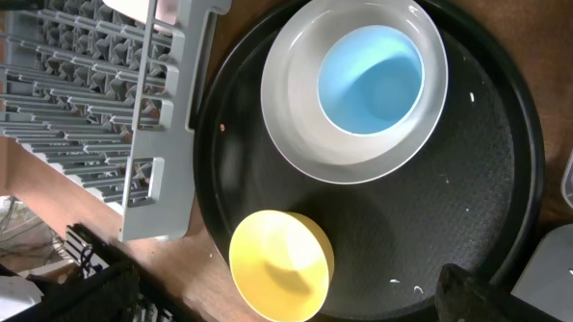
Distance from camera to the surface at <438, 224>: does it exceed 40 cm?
No
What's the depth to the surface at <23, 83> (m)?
0.609 m
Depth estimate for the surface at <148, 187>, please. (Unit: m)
0.394 m
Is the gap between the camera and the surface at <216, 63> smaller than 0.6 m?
Yes
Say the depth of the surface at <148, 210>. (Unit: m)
0.391 m
